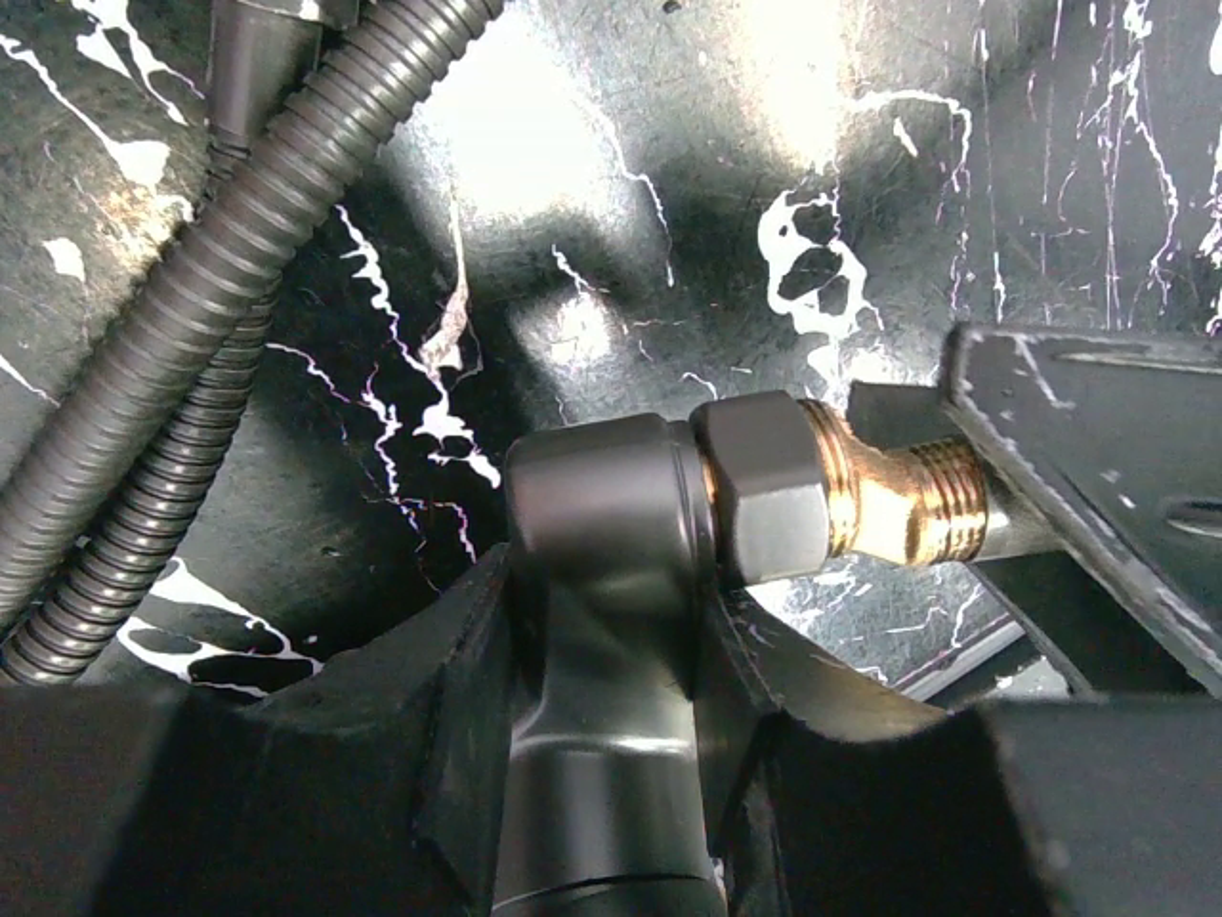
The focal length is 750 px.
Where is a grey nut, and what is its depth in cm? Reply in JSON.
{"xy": [757, 438], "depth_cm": 10.7}
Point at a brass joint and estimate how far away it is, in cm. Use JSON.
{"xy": [909, 507], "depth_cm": 10.9}
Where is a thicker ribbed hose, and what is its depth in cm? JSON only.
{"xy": [329, 132], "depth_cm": 10.6}
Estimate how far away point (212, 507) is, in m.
0.15
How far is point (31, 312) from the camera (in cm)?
12.5
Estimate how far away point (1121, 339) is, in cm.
10.0
